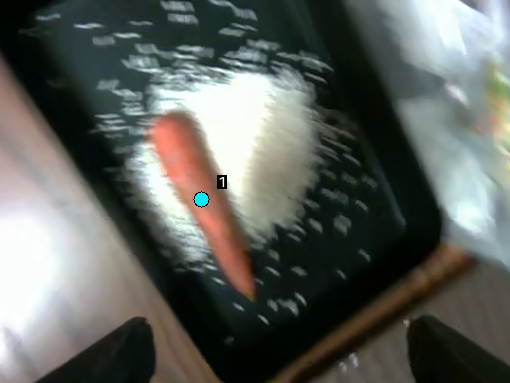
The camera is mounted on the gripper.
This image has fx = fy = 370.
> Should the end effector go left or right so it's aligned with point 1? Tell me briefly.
Left!
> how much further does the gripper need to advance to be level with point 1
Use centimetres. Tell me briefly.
Close to 14 centimetres.
